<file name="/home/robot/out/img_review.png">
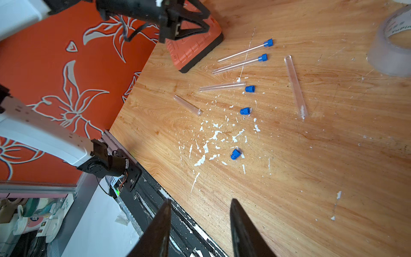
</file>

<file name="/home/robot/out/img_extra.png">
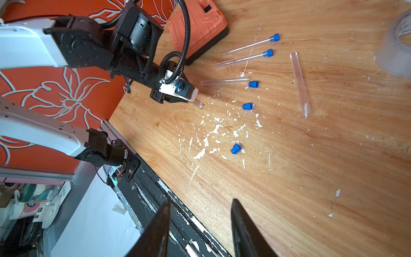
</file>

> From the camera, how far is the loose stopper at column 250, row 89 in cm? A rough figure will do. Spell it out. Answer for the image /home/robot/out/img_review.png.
thirty-five centimetres
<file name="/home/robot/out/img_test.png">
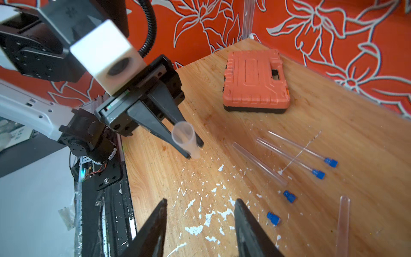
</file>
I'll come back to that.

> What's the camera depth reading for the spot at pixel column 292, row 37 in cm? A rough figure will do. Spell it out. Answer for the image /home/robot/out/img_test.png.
fifty-nine centimetres
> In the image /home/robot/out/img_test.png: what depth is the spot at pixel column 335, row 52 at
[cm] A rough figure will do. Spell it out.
forty-eight centimetres
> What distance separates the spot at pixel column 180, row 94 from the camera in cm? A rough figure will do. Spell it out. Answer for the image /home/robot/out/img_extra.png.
thirty-four centimetres
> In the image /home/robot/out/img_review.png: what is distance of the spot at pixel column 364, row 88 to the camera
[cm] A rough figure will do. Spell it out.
twenty-five centimetres
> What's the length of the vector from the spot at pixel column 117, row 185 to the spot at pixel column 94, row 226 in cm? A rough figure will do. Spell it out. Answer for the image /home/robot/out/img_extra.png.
fourteen centimetres
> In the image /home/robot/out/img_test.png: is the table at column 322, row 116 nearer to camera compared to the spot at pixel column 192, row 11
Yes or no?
yes
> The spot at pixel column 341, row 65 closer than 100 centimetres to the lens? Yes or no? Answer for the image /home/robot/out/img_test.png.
yes
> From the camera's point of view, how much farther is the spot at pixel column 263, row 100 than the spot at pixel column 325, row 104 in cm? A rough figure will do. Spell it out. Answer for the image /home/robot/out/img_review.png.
seven centimetres
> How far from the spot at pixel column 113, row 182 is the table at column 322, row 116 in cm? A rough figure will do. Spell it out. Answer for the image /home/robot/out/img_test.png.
sixty-one centimetres
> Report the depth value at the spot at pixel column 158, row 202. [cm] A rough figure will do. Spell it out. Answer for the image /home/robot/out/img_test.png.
thirty-four centimetres
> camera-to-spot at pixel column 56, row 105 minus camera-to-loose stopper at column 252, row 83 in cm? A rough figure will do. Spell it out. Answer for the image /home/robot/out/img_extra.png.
twenty-four centimetres
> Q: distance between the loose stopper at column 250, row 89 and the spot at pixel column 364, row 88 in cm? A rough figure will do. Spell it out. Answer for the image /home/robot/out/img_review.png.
nineteen centimetres
